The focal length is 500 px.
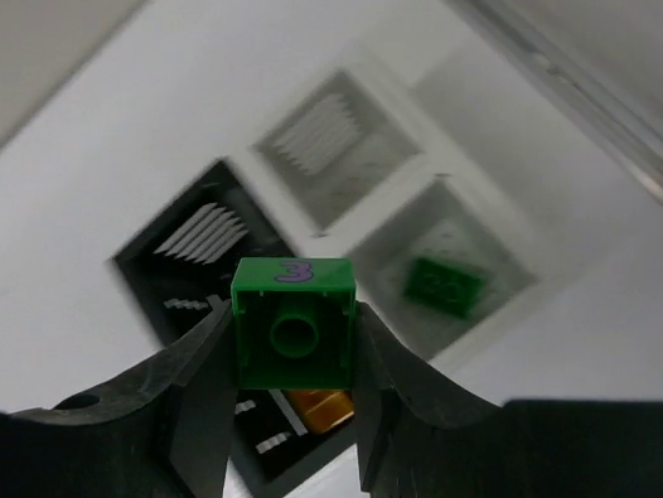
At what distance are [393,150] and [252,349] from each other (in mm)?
283

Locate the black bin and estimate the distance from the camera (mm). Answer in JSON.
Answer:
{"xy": [198, 240], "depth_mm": 363}

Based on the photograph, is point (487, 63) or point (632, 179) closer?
point (632, 179)

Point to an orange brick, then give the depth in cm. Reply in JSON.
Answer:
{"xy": [317, 407], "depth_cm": 33.6}

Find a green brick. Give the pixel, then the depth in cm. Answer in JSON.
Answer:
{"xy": [293, 313], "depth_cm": 13.1}

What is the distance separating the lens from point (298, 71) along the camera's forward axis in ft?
1.510

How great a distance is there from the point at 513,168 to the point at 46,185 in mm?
480

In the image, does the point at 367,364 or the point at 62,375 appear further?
the point at 62,375

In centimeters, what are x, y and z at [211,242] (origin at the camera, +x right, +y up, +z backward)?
(-9.3, 0.5, -37.9)

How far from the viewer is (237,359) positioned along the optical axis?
13.5cm

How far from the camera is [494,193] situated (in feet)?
0.866

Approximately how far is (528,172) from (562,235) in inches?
2.15

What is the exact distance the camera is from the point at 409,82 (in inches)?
16.77

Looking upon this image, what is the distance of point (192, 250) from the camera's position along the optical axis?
37.0cm

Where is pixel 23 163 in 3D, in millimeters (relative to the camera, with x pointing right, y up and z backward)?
(-352, 98, -549)

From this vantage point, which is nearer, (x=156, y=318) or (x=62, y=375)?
(x=156, y=318)

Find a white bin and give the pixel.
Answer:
(460, 223)

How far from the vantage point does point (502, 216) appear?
261mm

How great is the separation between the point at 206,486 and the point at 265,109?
409 millimetres

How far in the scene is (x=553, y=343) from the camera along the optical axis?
14.24 inches

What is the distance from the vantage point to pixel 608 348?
1.152 feet
